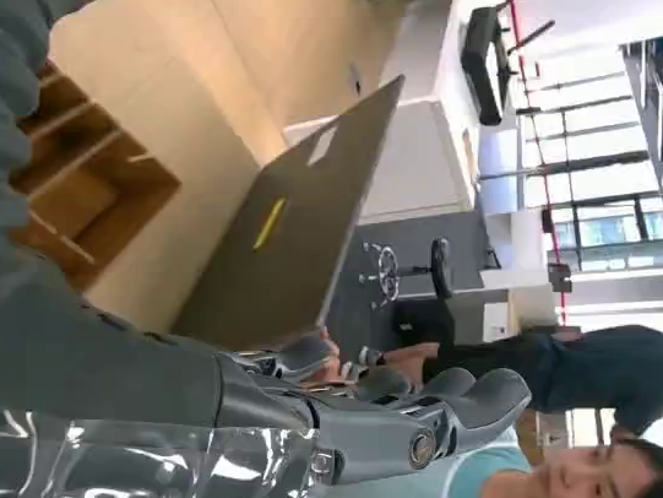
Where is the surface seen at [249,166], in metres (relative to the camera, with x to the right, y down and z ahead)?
(-0.108, -0.111, 0.725)

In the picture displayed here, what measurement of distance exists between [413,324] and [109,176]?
2.809 meters

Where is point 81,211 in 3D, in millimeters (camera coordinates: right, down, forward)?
(-187, -29, 421)

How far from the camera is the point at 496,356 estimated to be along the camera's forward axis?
2.349 meters

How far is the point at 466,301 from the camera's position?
299.9 cm

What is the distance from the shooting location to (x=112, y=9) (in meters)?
0.537

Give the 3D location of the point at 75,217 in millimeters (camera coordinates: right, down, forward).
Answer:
(-189, -24, 417)

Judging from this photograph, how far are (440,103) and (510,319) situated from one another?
2379 millimetres

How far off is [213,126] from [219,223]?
0.393 feet

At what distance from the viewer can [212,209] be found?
0.650 metres

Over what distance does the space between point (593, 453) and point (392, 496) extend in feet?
1.074

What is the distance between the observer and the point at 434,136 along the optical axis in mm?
748

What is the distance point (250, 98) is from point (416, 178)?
0.878ft

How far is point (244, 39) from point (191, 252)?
318 millimetres

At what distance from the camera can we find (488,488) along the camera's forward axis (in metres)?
0.831

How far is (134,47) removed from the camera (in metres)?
0.559

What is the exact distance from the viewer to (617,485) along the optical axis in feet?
2.237

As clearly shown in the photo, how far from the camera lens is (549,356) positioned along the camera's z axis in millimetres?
2192
